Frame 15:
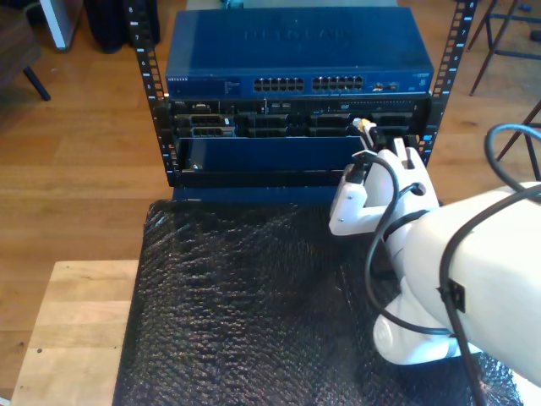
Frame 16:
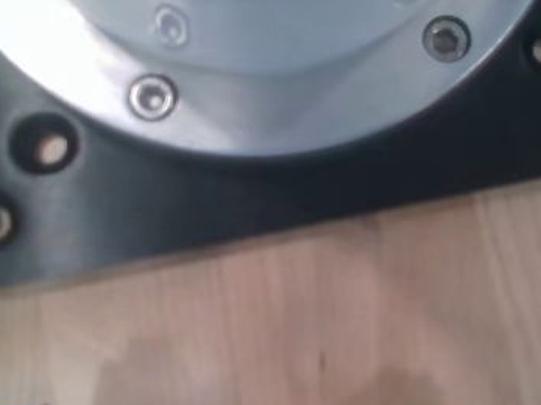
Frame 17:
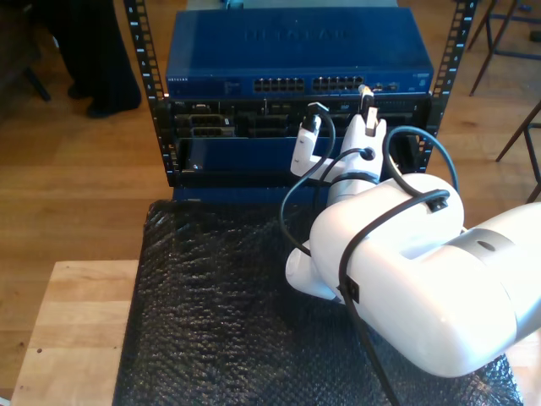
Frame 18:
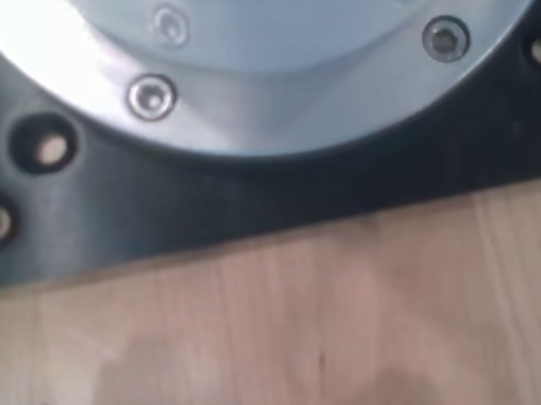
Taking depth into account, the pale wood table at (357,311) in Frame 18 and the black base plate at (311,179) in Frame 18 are 3 cm apart.
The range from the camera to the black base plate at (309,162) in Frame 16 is 17 cm.
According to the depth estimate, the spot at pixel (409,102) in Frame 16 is 16 cm from the camera.
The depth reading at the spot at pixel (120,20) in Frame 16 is 13 cm.
